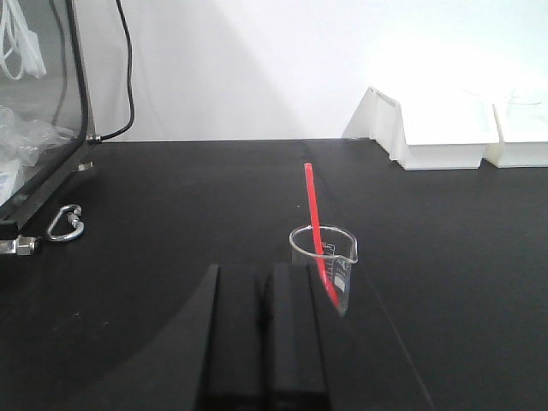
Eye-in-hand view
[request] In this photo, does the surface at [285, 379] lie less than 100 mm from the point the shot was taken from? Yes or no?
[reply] Yes.
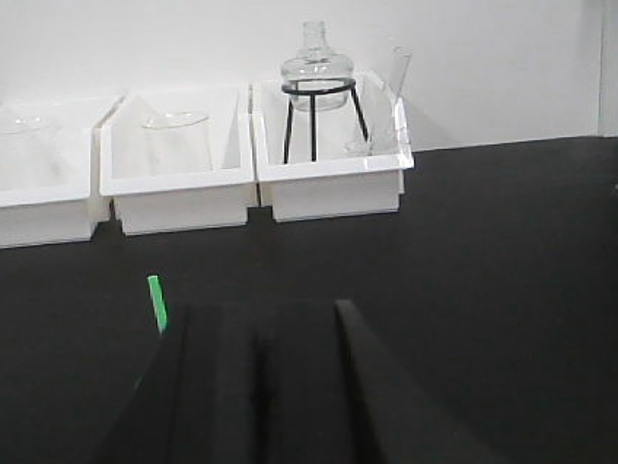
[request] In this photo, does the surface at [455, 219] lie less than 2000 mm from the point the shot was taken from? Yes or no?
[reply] Yes.
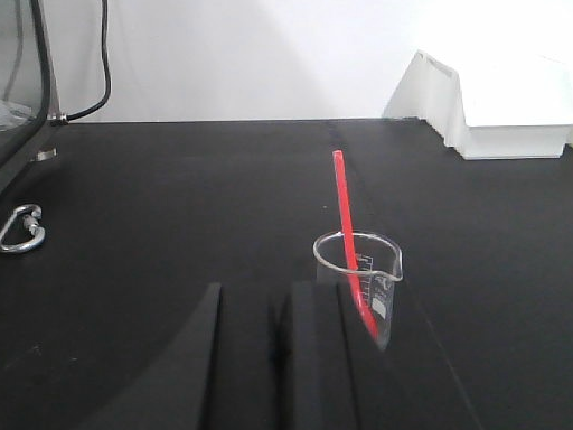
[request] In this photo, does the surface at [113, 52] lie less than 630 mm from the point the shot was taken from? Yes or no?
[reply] No.
